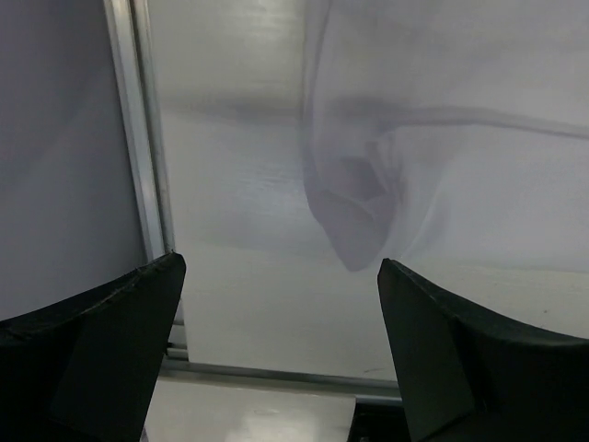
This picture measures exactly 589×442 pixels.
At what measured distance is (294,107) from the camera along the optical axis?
0.657 feet

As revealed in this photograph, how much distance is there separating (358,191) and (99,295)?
0.524 ft

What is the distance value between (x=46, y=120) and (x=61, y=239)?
0.07 m

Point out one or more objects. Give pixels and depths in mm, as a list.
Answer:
- shirt (459, 165): 206 mm
- metal rail (139, 139): 217 mm

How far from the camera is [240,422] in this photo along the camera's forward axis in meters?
0.34

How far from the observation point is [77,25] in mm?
184

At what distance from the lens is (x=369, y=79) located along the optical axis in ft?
0.61

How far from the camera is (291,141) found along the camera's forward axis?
21.0cm

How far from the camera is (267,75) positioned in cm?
19.4

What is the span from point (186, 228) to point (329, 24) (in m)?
0.15

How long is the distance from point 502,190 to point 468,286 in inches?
3.07

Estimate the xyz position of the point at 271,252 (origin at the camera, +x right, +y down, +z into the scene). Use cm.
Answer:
(-1.6, 2.0, 25.1)

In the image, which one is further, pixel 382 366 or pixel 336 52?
pixel 382 366

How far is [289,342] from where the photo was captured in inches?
11.55

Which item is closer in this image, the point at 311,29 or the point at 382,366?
the point at 311,29

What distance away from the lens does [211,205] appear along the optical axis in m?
0.23

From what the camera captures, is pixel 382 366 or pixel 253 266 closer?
pixel 253 266

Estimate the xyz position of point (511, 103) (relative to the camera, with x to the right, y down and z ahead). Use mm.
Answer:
(114, -64, 188)
